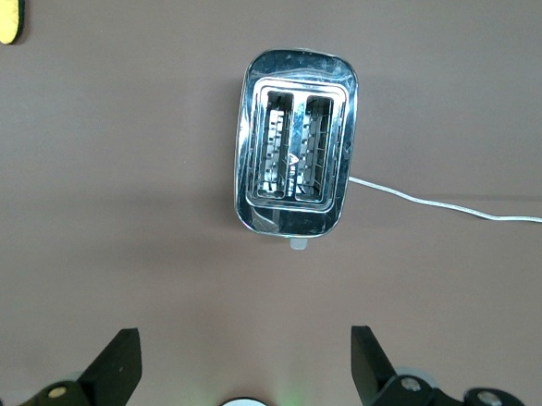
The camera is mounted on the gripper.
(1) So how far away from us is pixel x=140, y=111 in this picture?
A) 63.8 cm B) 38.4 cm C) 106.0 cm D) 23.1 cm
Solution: A
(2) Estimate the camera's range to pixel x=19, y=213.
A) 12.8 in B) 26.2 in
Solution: B
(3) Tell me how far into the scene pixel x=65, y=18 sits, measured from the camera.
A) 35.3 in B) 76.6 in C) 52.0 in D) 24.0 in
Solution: D
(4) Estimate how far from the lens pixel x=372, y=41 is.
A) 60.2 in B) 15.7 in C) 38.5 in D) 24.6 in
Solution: D
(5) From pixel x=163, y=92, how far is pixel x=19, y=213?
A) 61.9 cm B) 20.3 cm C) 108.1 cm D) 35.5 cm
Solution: D
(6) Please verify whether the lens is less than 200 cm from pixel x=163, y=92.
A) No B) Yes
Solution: B
